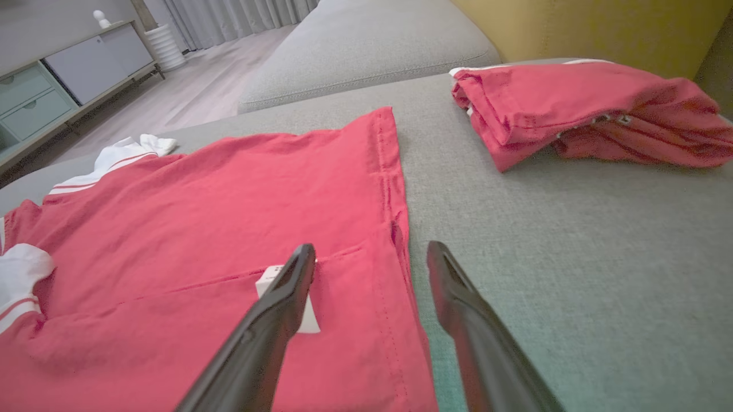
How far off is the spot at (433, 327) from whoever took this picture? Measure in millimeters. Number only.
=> 144
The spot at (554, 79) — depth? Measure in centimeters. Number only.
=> 19.1
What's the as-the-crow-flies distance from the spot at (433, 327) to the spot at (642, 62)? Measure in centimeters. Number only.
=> 59.2
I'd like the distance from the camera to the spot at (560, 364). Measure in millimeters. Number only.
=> 124
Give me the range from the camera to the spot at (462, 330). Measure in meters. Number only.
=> 0.074
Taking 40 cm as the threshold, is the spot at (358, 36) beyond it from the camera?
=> yes
